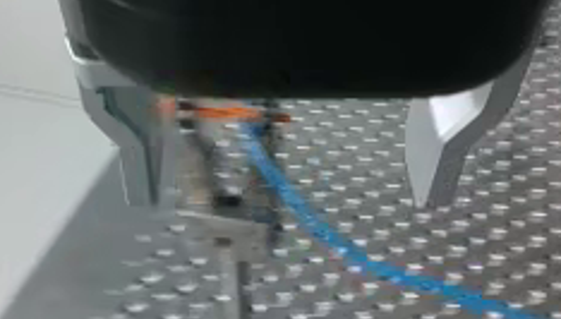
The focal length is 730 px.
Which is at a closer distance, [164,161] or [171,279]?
[171,279]

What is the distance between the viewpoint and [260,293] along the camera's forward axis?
378 mm

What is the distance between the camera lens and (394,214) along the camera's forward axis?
1.396 feet

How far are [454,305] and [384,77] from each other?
0.972 ft

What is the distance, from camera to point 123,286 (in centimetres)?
38.0

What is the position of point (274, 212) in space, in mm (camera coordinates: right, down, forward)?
(-2, 18, 248)

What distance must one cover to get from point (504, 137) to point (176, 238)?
22.3 centimetres

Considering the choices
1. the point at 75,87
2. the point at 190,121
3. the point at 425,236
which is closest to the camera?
the point at 190,121

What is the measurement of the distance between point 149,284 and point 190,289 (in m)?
0.02

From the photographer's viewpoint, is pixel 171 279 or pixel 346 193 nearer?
pixel 171 279

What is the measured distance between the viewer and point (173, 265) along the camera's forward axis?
1.288 feet

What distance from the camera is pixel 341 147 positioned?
47.2 centimetres

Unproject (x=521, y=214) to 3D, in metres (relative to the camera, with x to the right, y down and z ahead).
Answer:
(0.136, 0.031, 0.427)

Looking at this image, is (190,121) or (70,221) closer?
(190,121)

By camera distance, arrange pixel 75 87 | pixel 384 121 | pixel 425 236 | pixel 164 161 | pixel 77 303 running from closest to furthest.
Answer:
pixel 77 303
pixel 425 236
pixel 164 161
pixel 384 121
pixel 75 87

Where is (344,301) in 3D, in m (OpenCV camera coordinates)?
(0.032, 0.072, 0.379)

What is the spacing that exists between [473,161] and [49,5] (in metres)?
1.25

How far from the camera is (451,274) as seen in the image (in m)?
0.39

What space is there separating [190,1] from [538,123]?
443 mm

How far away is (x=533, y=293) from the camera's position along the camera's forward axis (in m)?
0.39

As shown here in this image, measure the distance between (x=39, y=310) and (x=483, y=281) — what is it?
228mm

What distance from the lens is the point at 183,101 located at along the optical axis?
0.22 m

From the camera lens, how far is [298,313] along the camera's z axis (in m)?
0.37
